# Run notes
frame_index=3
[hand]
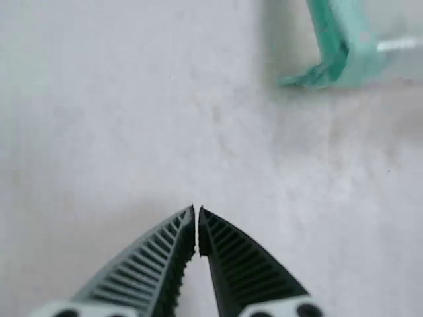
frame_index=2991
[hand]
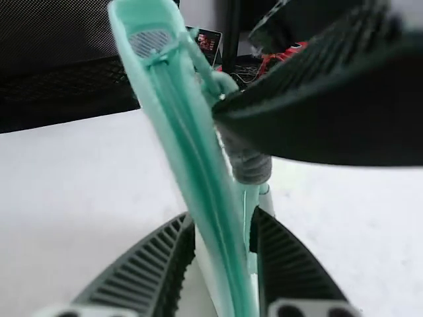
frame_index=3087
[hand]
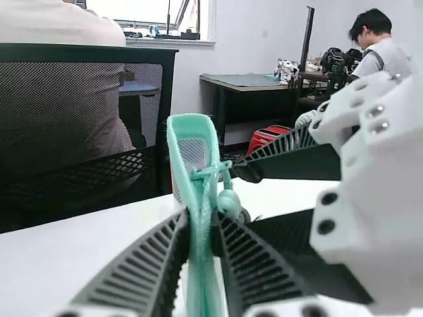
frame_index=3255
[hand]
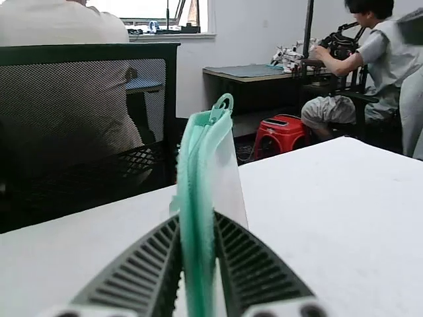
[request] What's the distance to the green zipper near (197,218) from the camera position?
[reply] 116mm
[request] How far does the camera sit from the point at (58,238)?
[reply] 452mm
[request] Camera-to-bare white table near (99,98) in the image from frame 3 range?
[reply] 231mm
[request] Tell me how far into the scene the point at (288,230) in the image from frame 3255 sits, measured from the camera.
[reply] 438mm
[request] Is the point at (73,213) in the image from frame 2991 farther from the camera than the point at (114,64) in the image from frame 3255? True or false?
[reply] false
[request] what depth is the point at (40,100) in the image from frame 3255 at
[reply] 623mm
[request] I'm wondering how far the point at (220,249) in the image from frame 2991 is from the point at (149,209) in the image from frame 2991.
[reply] 225mm
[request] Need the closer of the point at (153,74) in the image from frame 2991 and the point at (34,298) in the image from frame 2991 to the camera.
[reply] the point at (153,74) in the image from frame 2991
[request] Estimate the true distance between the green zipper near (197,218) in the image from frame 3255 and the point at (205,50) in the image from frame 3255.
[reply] 2353mm
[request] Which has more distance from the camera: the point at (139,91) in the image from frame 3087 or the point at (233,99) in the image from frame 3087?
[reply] the point at (233,99) in the image from frame 3087
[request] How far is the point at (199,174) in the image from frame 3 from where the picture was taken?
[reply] 200mm
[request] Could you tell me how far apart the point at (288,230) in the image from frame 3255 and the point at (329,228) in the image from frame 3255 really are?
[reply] 60mm
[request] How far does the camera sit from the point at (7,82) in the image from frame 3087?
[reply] 579mm
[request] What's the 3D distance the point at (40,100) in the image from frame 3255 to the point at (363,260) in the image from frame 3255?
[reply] 647mm
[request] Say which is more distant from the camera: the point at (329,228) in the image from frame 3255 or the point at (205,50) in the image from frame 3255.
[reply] the point at (205,50) in the image from frame 3255
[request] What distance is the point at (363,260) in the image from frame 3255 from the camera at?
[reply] 373mm
